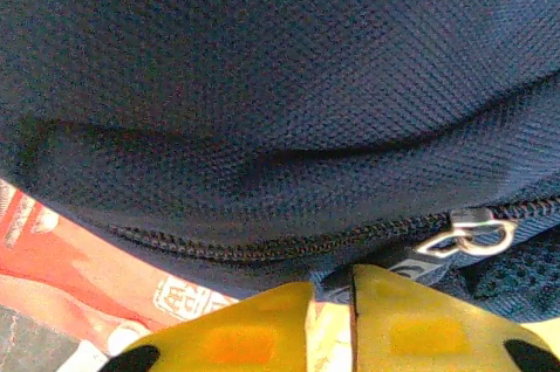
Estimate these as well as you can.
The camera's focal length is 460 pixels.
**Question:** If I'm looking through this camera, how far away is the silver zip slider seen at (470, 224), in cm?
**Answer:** 9.0cm.

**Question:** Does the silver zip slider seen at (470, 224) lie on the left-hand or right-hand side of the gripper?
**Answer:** Right.

